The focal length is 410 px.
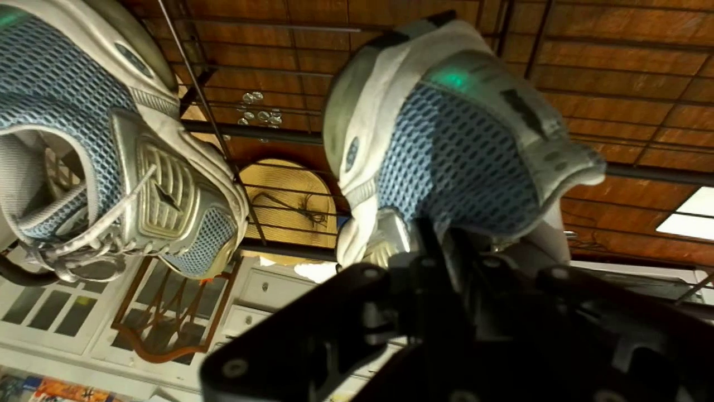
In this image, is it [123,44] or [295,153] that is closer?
[123,44]

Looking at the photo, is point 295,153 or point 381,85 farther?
point 295,153

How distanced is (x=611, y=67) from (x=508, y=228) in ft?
1.61

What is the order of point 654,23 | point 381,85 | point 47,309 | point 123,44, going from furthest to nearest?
point 47,309
point 654,23
point 123,44
point 381,85

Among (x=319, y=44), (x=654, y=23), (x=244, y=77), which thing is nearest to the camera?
(x=654, y=23)

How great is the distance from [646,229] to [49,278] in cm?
93.2

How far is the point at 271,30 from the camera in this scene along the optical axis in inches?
23.11

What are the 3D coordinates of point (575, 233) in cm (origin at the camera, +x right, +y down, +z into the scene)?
(43.8, 6.2, 83.0)

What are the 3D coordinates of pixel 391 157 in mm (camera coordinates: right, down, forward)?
(13, -18, 165)

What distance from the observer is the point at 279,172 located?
0.81 meters

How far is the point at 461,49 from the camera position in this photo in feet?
0.54

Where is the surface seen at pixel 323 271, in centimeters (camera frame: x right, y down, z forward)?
(-9.2, 17.7, 105.4)

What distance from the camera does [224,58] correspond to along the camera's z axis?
641mm

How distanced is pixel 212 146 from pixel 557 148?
0.841 ft

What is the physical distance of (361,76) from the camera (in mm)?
162

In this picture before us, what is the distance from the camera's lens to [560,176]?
0.479ft

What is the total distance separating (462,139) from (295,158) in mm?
652

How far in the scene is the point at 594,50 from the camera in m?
0.51

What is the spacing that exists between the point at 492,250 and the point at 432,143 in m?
0.05

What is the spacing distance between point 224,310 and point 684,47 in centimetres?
206.7

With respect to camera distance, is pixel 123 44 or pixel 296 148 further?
pixel 296 148

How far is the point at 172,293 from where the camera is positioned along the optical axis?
2095mm

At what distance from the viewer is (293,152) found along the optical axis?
77.3cm
